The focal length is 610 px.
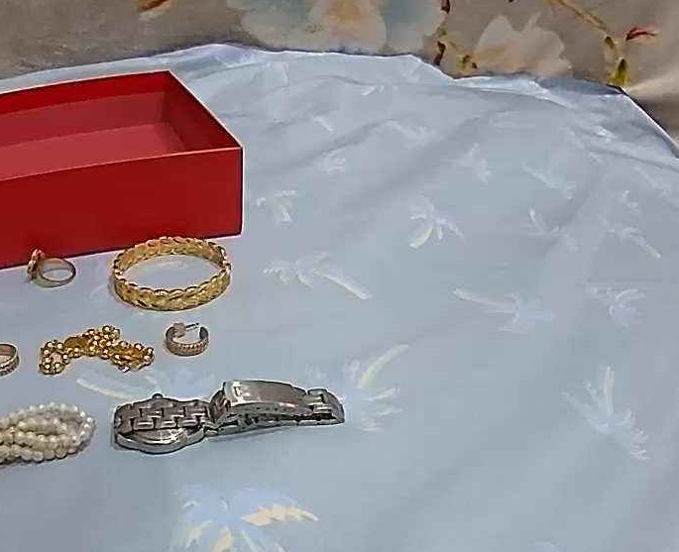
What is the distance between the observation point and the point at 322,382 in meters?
0.227

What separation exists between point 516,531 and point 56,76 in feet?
1.977

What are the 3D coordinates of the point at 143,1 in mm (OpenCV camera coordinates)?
(-187, -299, 579)

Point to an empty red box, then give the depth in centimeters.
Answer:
[19, 220], 27.5 centimeters

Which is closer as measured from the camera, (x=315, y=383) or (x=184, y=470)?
(x=184, y=470)

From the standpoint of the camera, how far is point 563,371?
0.828ft

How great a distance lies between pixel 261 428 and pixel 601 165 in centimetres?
46.3

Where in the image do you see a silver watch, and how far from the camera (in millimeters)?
(228, 411), 192 millimeters

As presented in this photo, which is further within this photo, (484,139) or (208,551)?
(484,139)

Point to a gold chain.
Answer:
(97,345)

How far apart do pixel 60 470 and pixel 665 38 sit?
29.68 inches

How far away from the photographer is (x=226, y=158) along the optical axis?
0.307m

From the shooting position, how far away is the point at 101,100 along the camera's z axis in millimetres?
481

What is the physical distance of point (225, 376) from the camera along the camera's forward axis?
0.738 feet

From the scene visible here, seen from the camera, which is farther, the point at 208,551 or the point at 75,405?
the point at 75,405

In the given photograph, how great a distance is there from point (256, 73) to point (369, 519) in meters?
0.474

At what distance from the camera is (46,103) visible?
46.1 centimetres

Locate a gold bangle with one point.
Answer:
(169, 273)

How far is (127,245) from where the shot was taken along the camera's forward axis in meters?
0.307

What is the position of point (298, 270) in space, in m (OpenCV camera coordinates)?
(-0.020, -0.003, 0.304)

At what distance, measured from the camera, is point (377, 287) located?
0.297 metres
